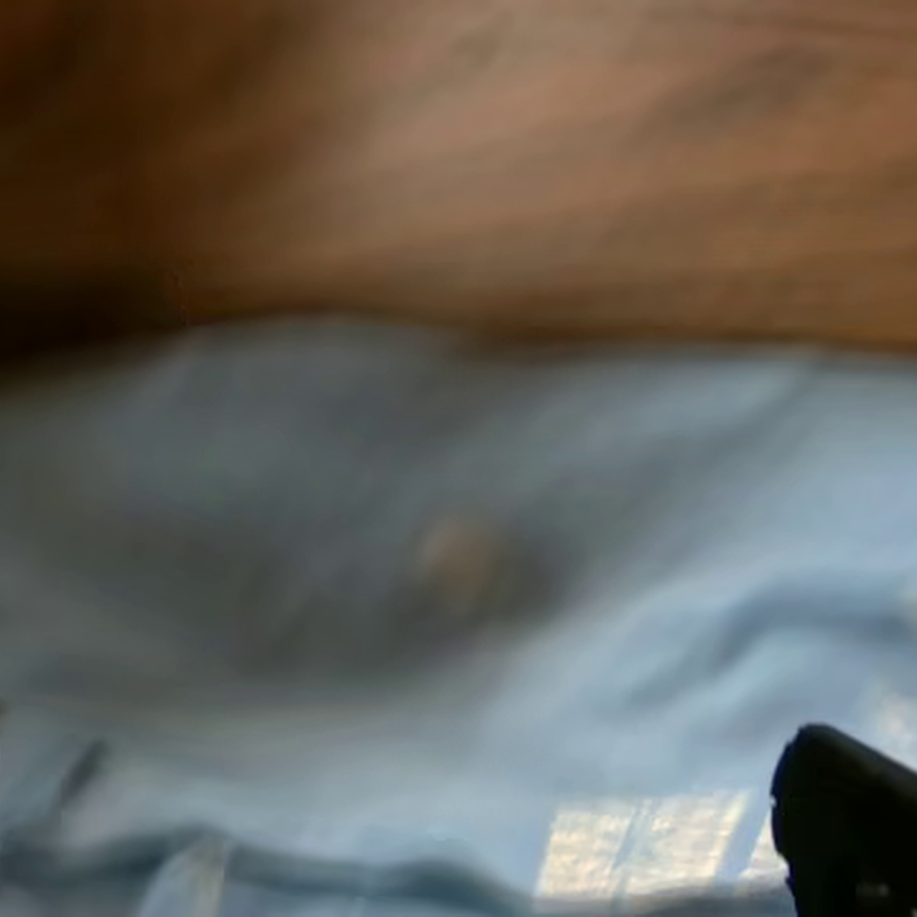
Prompt: How far must I push the gripper forward so the fingertips line up with the fabric @ (406, 602)?
Response: 2.9 in

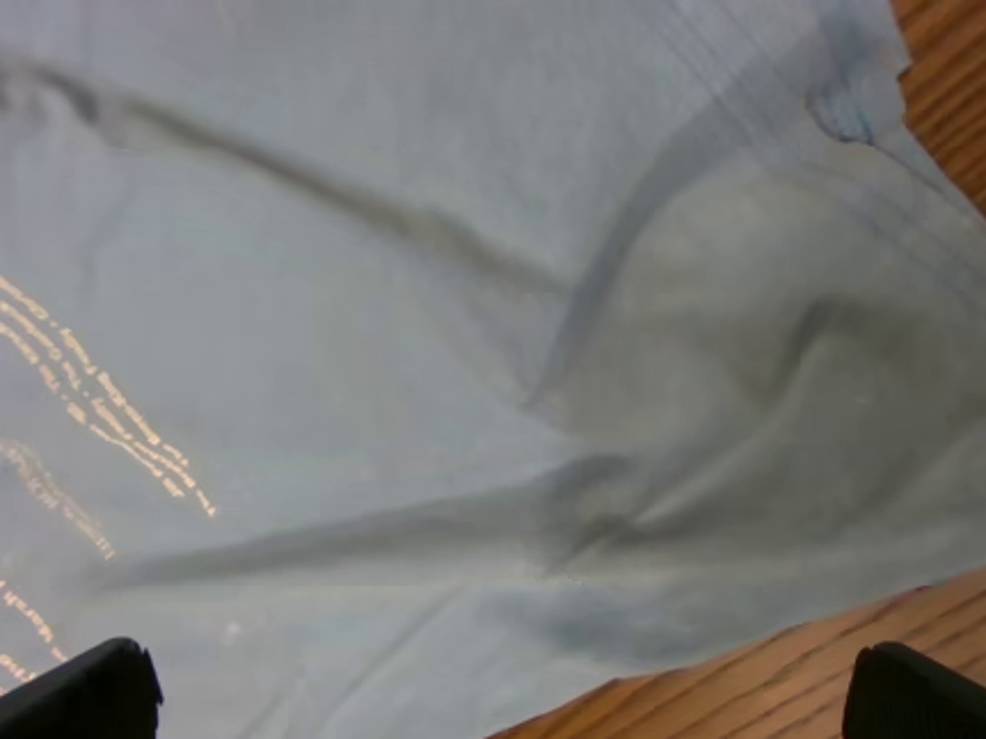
Prompt: How far must I push the gripper forward so the fingertips line up with the fabric @ (424, 353)?
Response: 6.4 in

